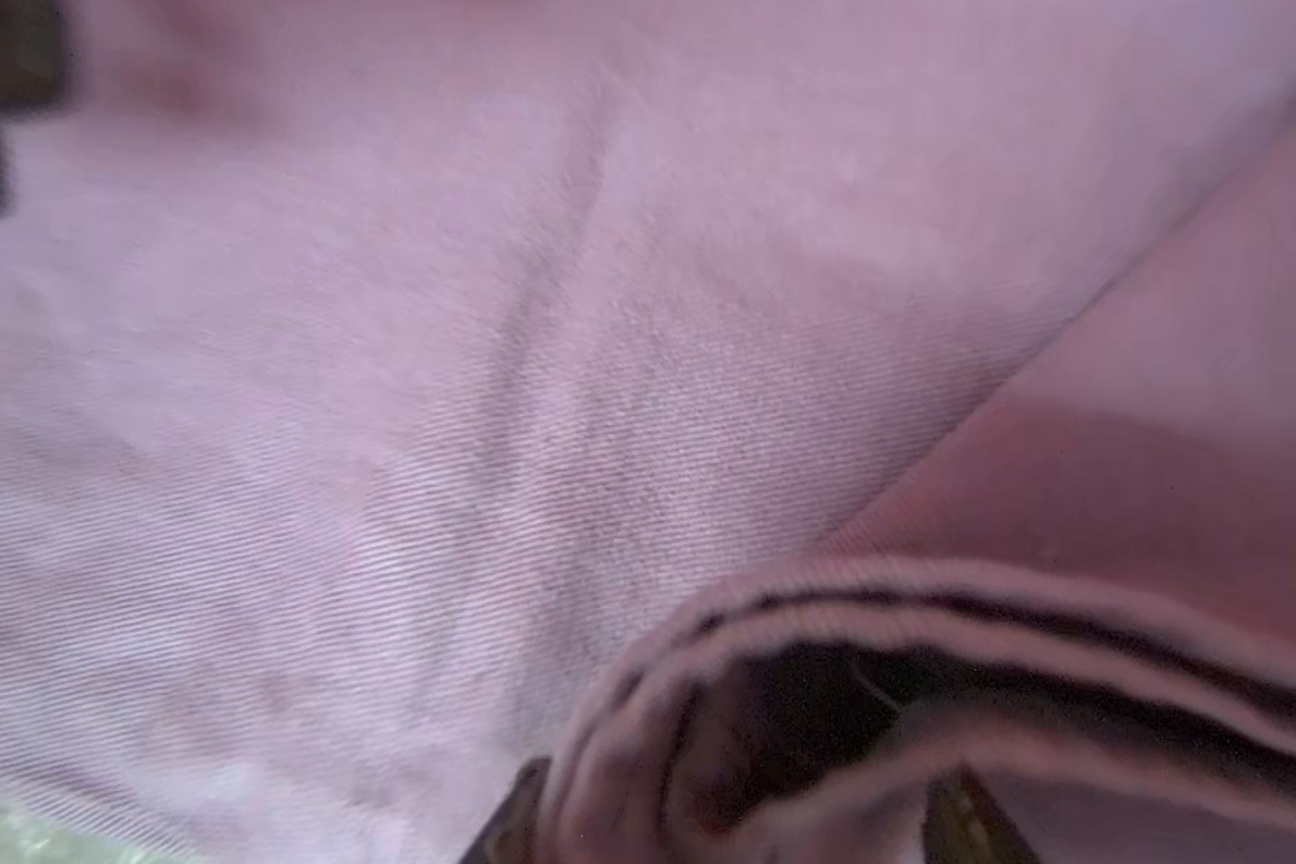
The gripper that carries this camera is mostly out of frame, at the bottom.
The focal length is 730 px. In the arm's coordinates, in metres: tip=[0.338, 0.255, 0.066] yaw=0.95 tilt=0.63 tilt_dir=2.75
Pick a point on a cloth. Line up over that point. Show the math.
Cloth: pixel (642, 105)
Spot straight below the gripper: (776, 724)
Offset right in the picture ≈ -0.028 m
Offset up in the picture ≈ 0.114 m
Picture right, in the arm's axes = (cos(yaw), sin(yaw)) = (cos(0.95), sin(0.95)) = (0.582, 0.813)
Picture up, in the arm's axes = (-sin(yaw), cos(yaw)) = (-0.813, 0.582)
Move = offset right · picture right + offset up · picture up = -0.028 · (0.582, 0.813) + 0.114 · (-0.813, 0.582) = (-0.109, 0.044) m
Goal = tip + move = (0.338, 0.255) + (-0.109, 0.044) = (0.229, 0.299) m
Distance to move = √((-0.109)² + 0.044²) = 0.118 m
Already lined up (within 0.02 m)? 0.118 ≥ 0.02, so no
